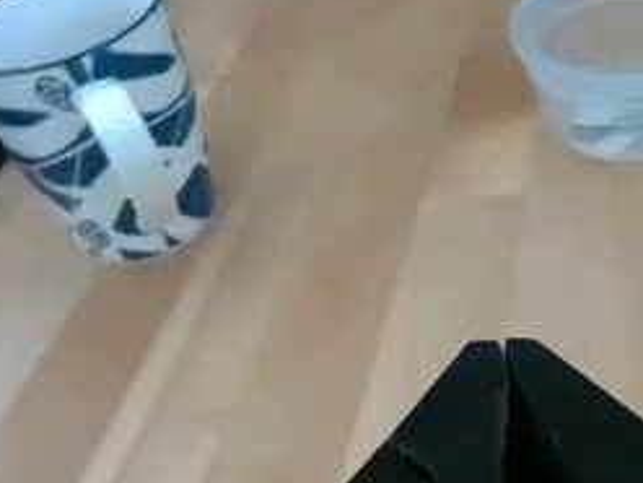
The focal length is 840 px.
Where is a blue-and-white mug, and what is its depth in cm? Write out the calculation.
Location: (81, 9)
Endpoints: (7, 148), (190, 88)
Size in the image = √((190 − 7)² + (148 − 88)²) = 193 px
True size ≈ 7.4 cm
Depth = focal length × true size ÷ size in the image = 840 × 7.4 ÷ 193 = 32.2 cm
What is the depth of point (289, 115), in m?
0.451
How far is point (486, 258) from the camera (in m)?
0.346
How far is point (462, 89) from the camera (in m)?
0.444
